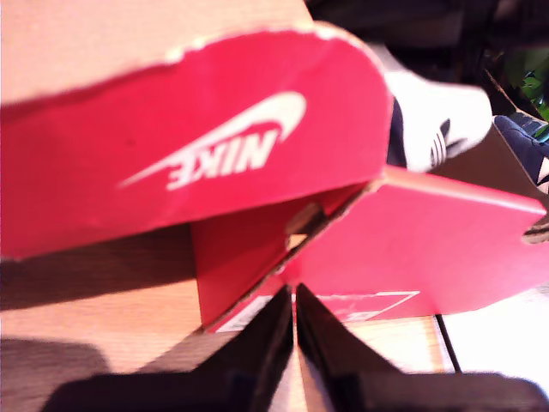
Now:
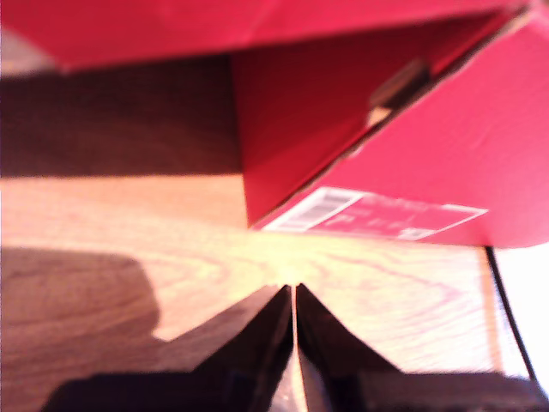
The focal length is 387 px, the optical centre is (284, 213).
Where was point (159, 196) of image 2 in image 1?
[110, 311]
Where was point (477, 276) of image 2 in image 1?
[427, 346]
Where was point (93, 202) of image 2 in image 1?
[47, 328]
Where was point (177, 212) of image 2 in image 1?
[128, 325]
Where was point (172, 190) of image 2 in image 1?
[124, 304]
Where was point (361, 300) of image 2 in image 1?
hidden
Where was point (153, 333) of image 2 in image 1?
out of view
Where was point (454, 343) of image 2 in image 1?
out of view
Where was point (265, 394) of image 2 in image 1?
on the gripper
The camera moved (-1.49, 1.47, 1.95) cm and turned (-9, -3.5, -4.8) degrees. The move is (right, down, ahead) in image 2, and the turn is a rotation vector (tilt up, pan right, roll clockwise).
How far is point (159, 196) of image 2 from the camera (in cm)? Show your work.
Same point in image 1: (110, 311)
Lens distortion: small
Without the rotation = (110, 311) rotated by (9, 3.5, 4.8) degrees = (137, 234)
Disparity in y = 234 - 196 = 38 px
Pixels from centre = 234 - 213 = 21 px
Depth = (focal length * move down - pixels from centre * move ahead) / disparity = (387 * 1.47 - 21 * 1.95) / 38 = (568.89 - 40.95) / 38 = 527.94 / 38 = 13.9 cm
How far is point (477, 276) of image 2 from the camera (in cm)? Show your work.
Same point in image 1: (427, 346)
Lens distortion: small
Without the rotation = (427, 346) rotated by (9, 3.5, 4.8) degrees = (439, 295)
Disparity in x = 439 - 477 = -38 px
Pixels from centre = 439 - 284 = 155 px
Depth = (focal length * move right - pixels from centre * move ahead) / disparity = (387 * (-1.49) - 155 * 1.95) / (-38) = (-576.63 - 302.25) / (-38) = -878.88 / (-38) = 23.1 cm
